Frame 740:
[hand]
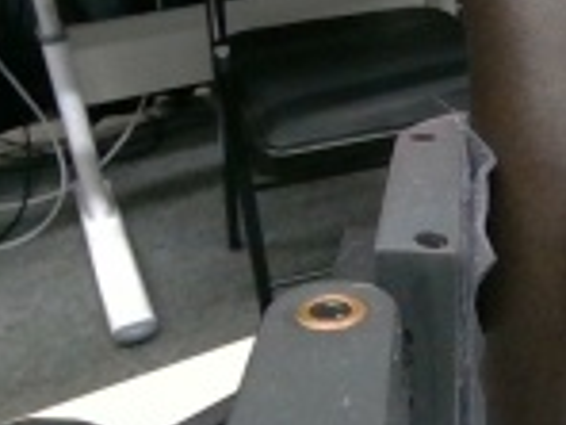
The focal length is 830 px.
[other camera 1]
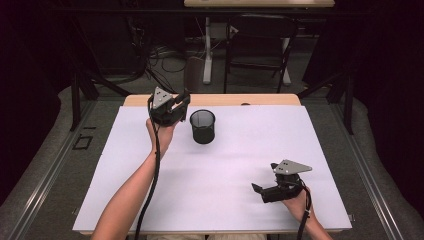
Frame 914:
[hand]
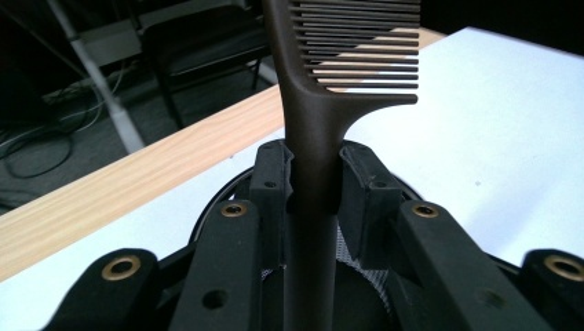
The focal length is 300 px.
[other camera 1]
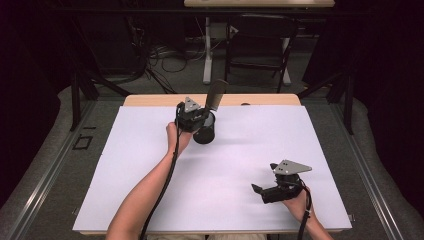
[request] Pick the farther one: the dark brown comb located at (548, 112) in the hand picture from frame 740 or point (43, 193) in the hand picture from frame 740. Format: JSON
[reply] {"result": "point (43, 193) in the hand picture from frame 740"}
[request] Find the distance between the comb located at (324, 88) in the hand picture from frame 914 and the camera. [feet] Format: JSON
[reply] {"result_ft": 0.3}
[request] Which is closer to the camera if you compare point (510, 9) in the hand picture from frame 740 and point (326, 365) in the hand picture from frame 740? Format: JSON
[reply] {"result": "point (326, 365) in the hand picture from frame 740"}
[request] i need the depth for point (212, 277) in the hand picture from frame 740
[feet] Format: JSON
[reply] {"result_ft": 5.2}
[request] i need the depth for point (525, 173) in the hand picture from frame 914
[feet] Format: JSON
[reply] {"result_ft": 0.8}
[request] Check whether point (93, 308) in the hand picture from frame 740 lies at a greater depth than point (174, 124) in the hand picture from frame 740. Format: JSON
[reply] {"result": false}
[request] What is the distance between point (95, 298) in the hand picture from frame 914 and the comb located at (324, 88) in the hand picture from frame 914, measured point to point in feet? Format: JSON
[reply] {"result_ft": 0.3}
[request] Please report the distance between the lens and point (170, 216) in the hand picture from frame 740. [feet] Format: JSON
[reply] {"result_ft": 5.8}
